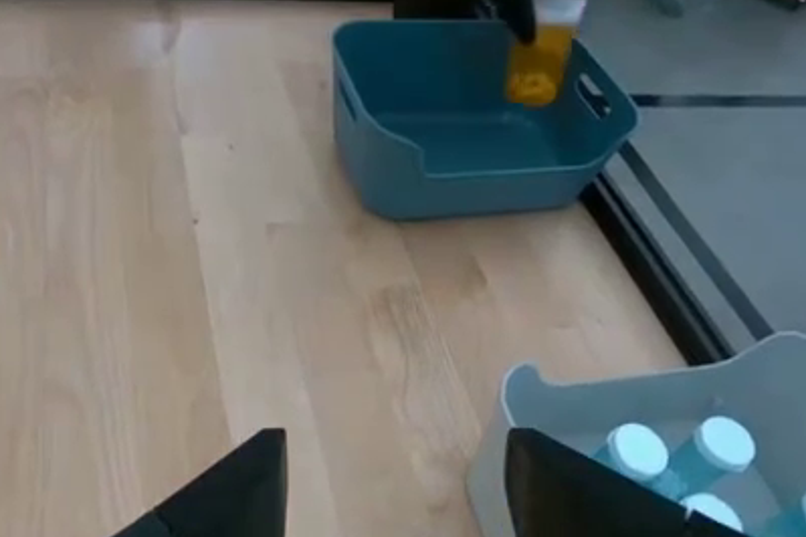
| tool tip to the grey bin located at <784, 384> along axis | 0.23 m |
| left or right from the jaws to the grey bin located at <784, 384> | Right |
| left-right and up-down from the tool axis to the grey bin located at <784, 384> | 0.24 m right, 0.09 m down |
